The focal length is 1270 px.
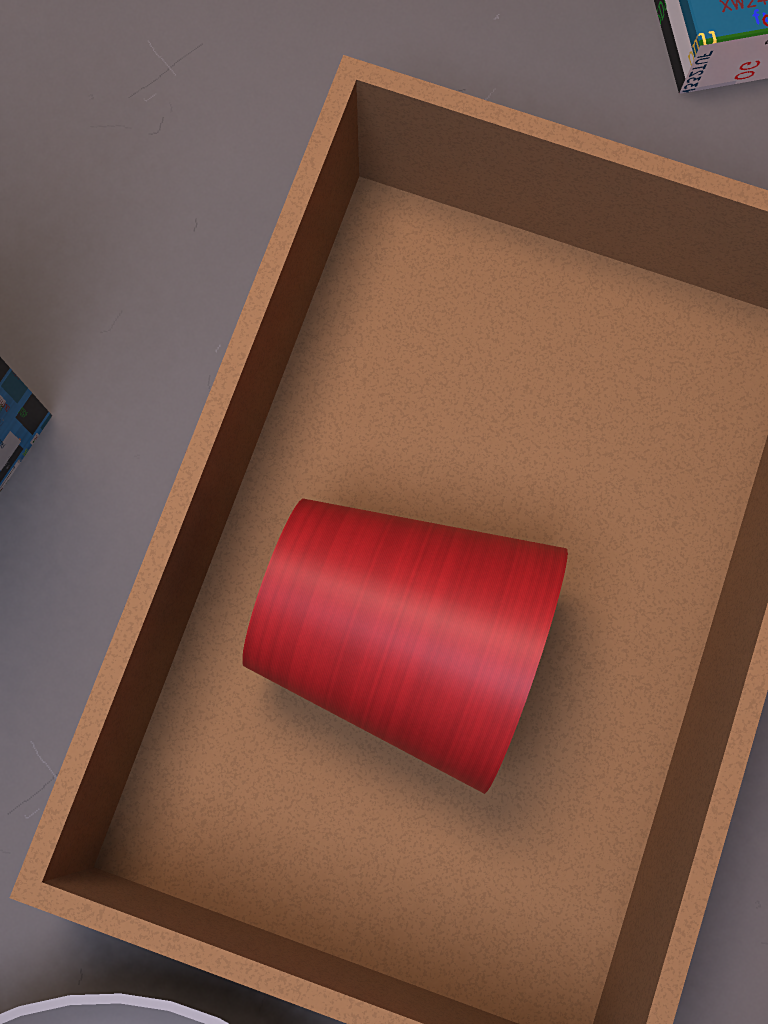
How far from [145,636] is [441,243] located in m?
0.202

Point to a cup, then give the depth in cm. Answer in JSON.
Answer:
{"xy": [407, 629], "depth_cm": 39.3}

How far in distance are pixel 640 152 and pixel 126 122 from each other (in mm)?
214

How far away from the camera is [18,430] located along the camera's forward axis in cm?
47.1

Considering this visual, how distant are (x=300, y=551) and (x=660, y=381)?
0.569 feet

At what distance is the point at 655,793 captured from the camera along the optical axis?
46.2 centimetres

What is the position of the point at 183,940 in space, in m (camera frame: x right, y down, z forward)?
(-0.060, 0.129, 0.382)

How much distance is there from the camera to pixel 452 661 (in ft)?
1.279

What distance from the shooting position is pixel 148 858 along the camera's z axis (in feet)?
1.496

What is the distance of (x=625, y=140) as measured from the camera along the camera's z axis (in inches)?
20.44

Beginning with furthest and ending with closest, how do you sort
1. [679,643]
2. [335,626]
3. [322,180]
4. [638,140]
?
[638,140], [679,643], [322,180], [335,626]

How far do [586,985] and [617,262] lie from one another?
0.273 meters

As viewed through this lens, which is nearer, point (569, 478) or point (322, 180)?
point (322, 180)

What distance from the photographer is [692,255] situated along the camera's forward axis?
1.574 ft

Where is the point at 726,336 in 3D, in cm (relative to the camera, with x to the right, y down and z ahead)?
(13.5, -6.9, 49.8)

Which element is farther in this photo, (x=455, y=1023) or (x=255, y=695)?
(x=255, y=695)

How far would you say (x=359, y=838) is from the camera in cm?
45.8

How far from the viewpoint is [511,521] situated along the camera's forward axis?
0.482 m
